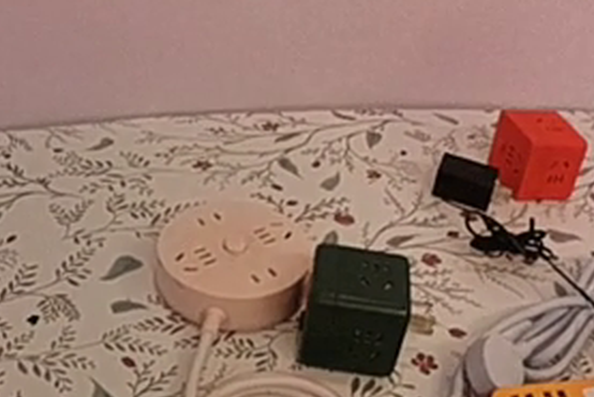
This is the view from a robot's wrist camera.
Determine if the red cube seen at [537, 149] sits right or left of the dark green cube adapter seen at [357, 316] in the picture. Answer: right
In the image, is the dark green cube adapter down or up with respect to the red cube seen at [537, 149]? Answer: down
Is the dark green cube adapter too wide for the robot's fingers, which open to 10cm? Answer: no
